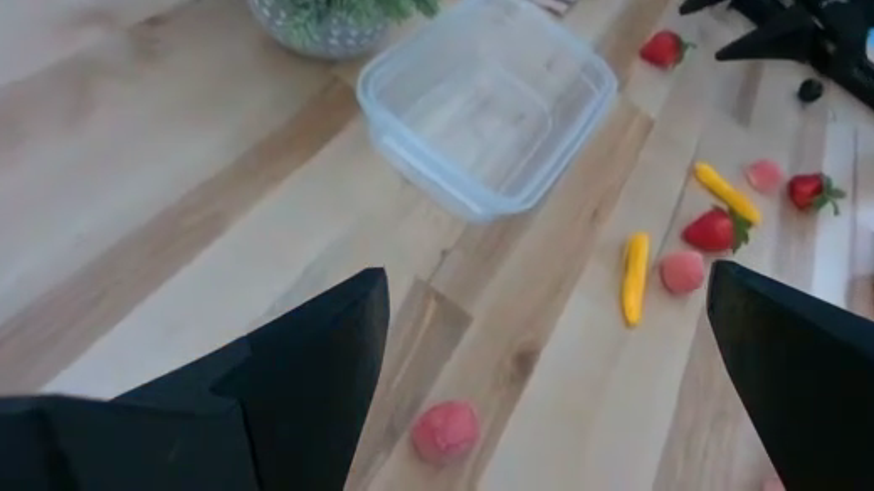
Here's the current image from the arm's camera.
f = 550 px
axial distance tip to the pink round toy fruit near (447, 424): 4.0 in.
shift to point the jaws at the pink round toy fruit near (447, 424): Left 1.3 in; down 5.1 in.
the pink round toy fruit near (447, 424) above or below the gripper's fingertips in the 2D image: Below.
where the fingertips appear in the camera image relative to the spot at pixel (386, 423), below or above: Above.
